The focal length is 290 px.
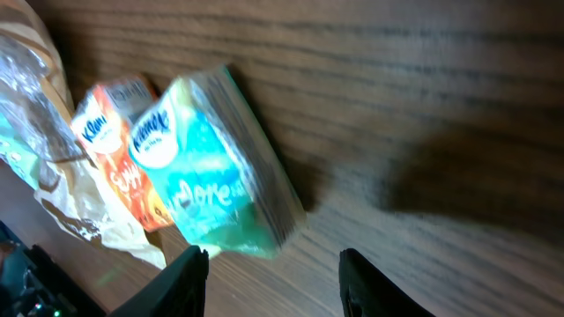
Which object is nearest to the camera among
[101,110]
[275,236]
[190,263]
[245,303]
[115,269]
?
[190,263]

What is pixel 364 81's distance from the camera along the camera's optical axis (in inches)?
3.59

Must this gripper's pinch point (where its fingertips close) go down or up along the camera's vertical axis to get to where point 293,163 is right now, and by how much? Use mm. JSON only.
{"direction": "up", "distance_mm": 32}

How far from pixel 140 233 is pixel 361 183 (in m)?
0.170

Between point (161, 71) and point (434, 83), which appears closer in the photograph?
point (434, 83)

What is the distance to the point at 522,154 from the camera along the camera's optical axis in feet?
0.250

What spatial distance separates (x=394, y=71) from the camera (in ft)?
0.280

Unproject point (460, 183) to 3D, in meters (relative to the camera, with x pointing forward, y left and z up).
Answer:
(0.087, -0.056, -0.008)

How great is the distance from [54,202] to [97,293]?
0.233 meters

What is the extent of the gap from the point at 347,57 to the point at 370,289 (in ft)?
0.221

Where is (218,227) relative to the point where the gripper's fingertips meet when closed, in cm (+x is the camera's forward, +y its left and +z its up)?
(1.5, 2.3, 0.8)

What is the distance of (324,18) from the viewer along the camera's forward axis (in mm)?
90

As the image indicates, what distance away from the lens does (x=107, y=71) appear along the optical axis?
167mm

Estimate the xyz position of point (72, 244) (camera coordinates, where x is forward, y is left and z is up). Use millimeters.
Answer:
(360, 263, -111)

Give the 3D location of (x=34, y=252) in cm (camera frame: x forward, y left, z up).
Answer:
(47.4, 40.9, -16.0)

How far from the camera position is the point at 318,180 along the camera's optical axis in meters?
0.116

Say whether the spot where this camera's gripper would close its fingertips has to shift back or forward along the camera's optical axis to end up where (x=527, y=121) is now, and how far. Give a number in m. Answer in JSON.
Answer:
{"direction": "back", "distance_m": 0.022}

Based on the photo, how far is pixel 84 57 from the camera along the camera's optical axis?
0.572 ft

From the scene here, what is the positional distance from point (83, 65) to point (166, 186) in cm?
12.4

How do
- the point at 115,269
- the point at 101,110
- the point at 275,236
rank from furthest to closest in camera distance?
the point at 115,269, the point at 101,110, the point at 275,236

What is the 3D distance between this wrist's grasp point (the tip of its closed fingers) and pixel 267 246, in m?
0.011

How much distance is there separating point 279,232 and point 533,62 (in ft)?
0.290

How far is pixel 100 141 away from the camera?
14.7 centimetres

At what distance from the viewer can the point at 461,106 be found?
8.0cm

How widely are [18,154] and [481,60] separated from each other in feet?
1.089

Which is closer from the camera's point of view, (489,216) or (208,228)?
(489,216)

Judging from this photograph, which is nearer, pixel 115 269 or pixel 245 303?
pixel 245 303
